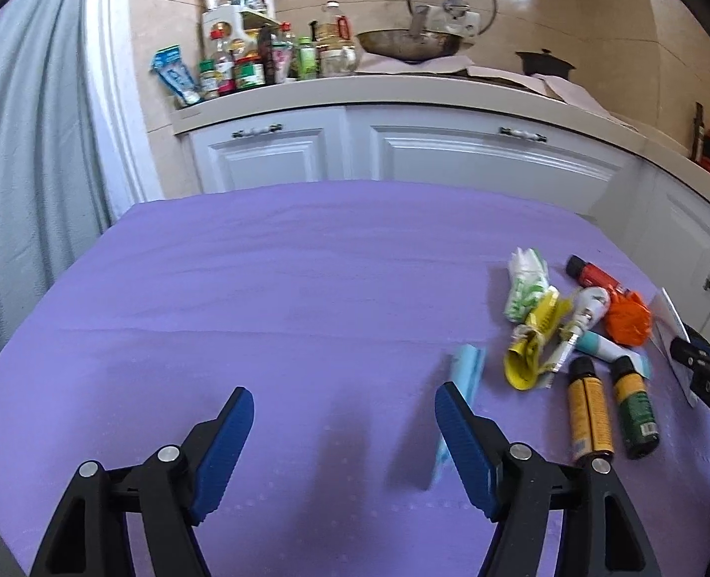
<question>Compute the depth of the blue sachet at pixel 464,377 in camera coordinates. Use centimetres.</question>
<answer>15.1</answer>
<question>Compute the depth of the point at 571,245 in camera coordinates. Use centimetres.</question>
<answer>28.7</answer>
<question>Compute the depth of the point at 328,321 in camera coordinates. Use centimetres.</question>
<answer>20.9</answer>
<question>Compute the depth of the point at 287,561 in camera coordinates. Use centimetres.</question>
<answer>9.0</answer>
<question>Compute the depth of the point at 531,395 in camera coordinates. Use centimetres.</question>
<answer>15.1</answer>
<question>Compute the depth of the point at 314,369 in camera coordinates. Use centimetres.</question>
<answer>17.7</answer>
